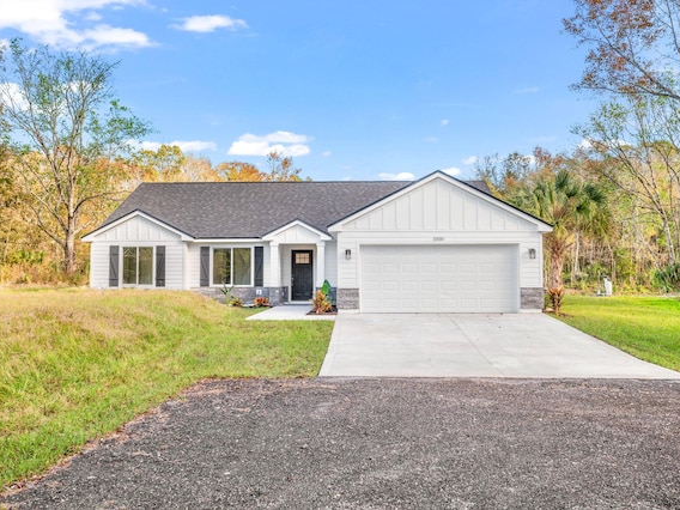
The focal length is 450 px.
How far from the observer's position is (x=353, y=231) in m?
13.9

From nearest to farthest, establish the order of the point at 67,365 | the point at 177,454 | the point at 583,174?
1. the point at 177,454
2. the point at 67,365
3. the point at 583,174

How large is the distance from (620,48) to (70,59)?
25411mm

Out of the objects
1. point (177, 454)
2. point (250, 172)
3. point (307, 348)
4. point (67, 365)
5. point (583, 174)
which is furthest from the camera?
point (250, 172)

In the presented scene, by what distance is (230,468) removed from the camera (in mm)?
3729

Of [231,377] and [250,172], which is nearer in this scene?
[231,377]

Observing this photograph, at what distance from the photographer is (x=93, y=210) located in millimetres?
27410

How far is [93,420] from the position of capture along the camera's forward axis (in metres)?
4.92

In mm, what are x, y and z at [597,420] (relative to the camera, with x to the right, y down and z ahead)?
(2818, 1811, 4904)

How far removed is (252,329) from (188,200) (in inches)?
431

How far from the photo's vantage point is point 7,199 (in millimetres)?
23056

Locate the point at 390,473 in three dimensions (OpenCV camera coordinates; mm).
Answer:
(407, 1745, 3603)

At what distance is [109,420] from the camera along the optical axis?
4914mm

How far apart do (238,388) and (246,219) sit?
41.3ft

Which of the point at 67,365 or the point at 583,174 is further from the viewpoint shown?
the point at 583,174

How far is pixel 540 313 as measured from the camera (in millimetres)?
13445

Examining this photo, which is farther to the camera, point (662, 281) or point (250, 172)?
point (250, 172)

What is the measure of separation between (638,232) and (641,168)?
12.4ft

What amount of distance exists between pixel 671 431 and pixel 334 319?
29.3ft

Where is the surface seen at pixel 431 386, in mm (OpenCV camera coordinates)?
(1316, 1883, 6475)

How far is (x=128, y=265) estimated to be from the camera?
16772mm

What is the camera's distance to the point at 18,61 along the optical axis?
75.4ft

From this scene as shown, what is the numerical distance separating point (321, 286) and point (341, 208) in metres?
4.24
